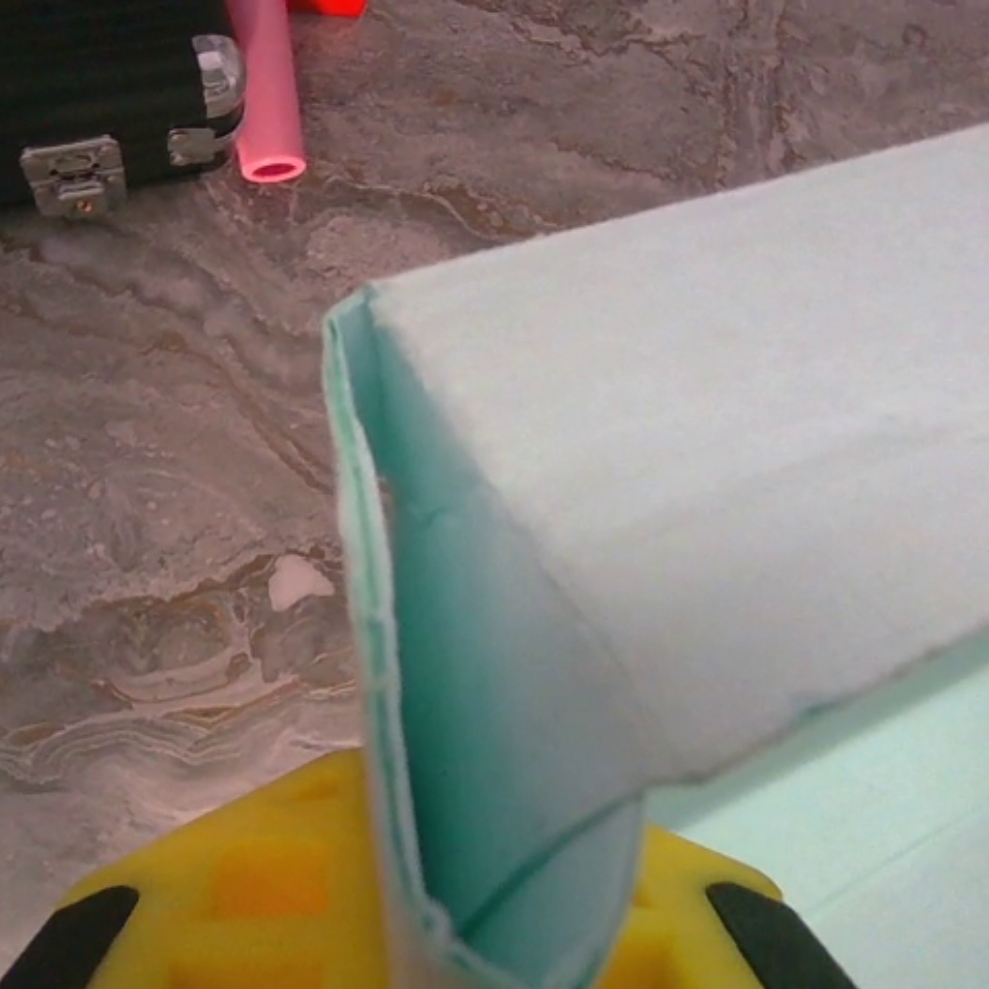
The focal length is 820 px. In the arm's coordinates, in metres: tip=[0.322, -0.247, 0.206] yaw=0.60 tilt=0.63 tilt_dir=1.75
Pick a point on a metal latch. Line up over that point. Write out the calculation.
Metal latch: pixel (77, 181)
Going straight down, the gripper lands at: (258, 668)
Offset right in the image ≈ -0.059 m
Offset up in the image ≈ 0.144 m
Image right, in the arm's axes = (cos(yaw), sin(yaw)) = (cos(0.60), sin(0.60)) = (0.825, 0.565)
Image up, in the arm's axes = (-sin(yaw), cos(yaw)) = (-0.565, 0.825)
Move = offset right × image right + offset up × image up = -0.059 × (0.825, 0.565) + 0.144 × (-0.565, 0.825) = (-0.130, 0.085) m
Goal = tip + move = (0.322, -0.247) + (-0.130, 0.085) = (0.192, -0.162) m
Length of the move = √((-0.130)² + 0.085²) = 0.155 m
Lined up to begin with (within 0.02 m)? 0.155 ≥ 0.02, so no
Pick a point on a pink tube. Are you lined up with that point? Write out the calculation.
Pink tube: pixel (270, 145)
Going straight down, the gripper lands at: (258, 668)
Offset right in the image ≈ -0.002 m
Offset up in the image ≈ 0.170 m
Image right, in the arm's axes = (cos(yaw), sin(yaw)) = (cos(0.60), sin(0.60)) = (0.825, 0.565)
Image up, in the arm's axes = (-sin(yaw), cos(yaw)) = (-0.565, 0.825)
Move = offset right × image right + offset up × image up = -0.002 × (0.825, 0.565) + 0.170 × (-0.565, 0.825) = (-0.098, 0.139) m
Goal = tip + move = (0.322, -0.247) + (-0.098, 0.139) = (0.224, -0.108) m
Length of the move = √((-0.098)² + 0.139²) = 0.170 m
Lined up (within 0.02 m)? 0.170 ≥ 0.02, so no
